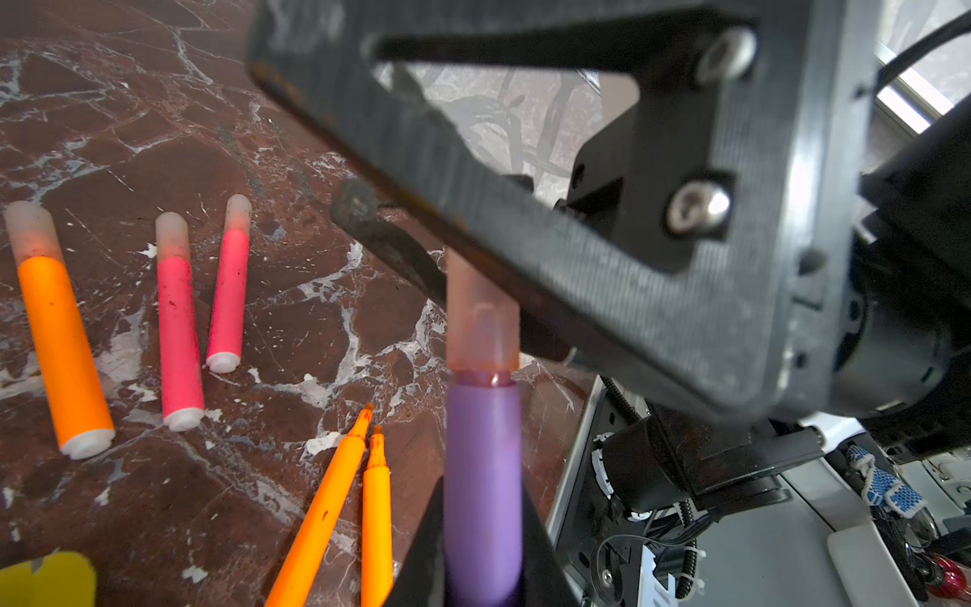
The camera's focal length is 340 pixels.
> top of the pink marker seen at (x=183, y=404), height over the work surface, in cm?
1.5 cm
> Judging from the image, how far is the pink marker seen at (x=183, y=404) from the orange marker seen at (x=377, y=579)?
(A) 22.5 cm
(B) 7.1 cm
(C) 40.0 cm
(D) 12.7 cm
(D)
